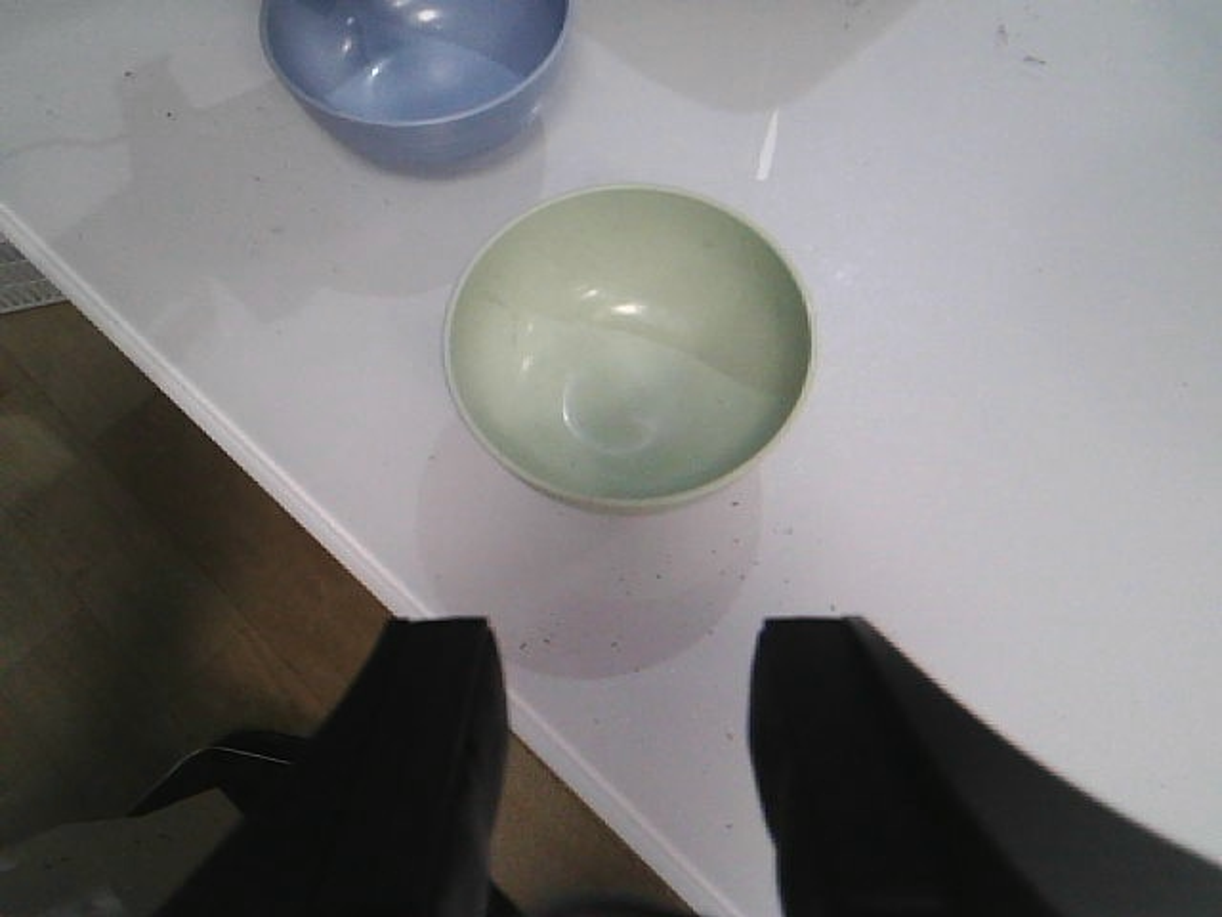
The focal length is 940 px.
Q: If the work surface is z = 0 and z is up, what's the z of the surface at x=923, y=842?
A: It's 26.4 cm up.
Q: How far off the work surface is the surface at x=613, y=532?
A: It's 0.0 cm up.
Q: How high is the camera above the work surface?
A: It's 34.9 cm up.
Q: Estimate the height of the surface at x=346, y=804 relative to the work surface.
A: Its height is 26.1 cm.
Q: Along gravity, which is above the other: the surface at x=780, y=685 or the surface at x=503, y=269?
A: The surface at x=780, y=685 is higher.
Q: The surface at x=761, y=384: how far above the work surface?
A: Its height is 4.0 cm.
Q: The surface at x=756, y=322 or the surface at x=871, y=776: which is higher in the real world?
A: The surface at x=871, y=776 is higher.
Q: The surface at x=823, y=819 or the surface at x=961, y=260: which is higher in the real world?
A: It's the surface at x=823, y=819.
